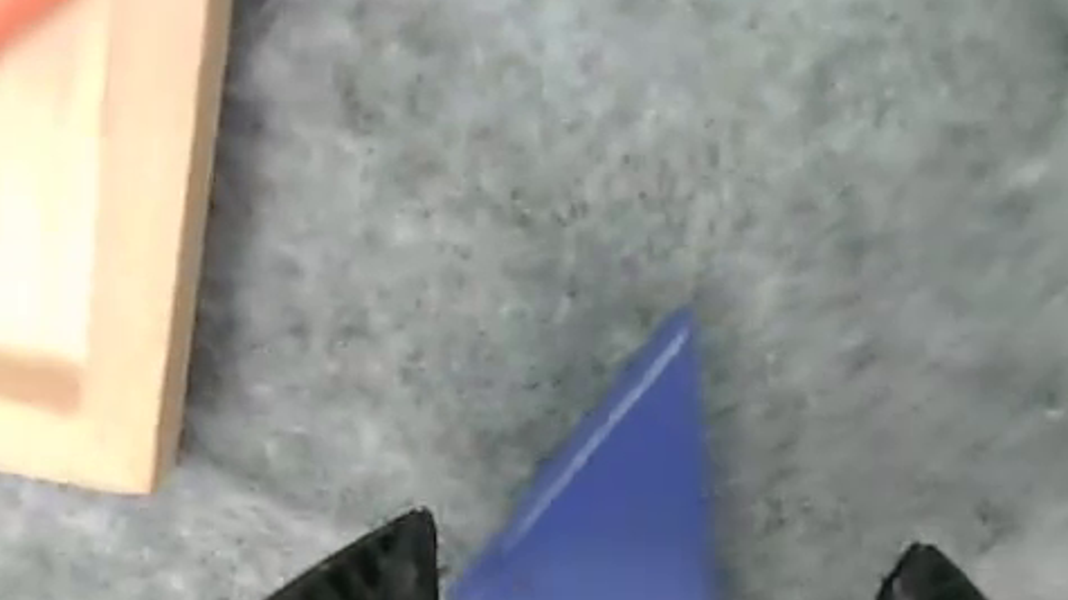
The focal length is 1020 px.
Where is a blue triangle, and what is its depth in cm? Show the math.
Position in the image: (592, 592)
Edge pixels: (466, 571), (713, 554)
Apparent span = √((713 − 466)² + (571 − 554)²) = 248 px
Physical span ≈ 3.2 cm
Distance = focal length × physical span ÷ apparent span = 1020 × 3.2 ÷ 248 = 13.2 cm
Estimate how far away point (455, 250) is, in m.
0.12
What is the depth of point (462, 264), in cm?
12.2
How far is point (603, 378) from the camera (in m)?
0.13
